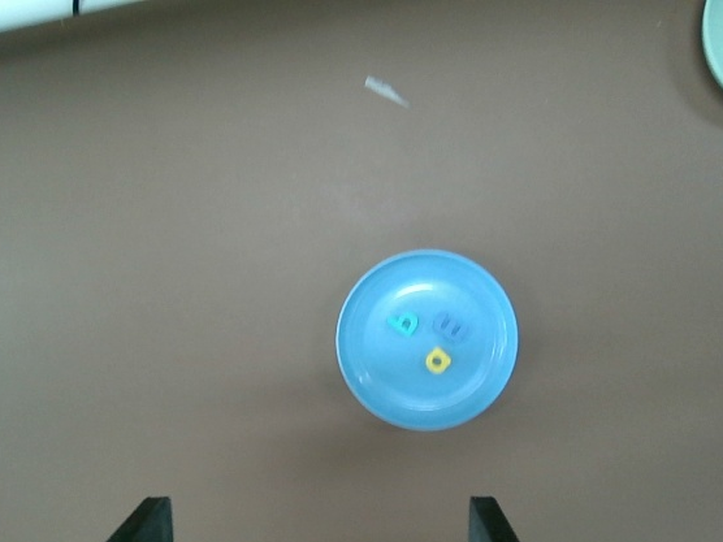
In the wrist camera image, what side-to-side and up-down translation aligns the tool tip with the blue plate at (x=425, y=334)? Answer in inches. No need to be exact.
Answer:
4 inches right, 0 inches up.
How far away does the blue plate at (x=425, y=334) sit from the point where this was shot? Answer in inches. No need to be exact.
Answer:
22 inches.
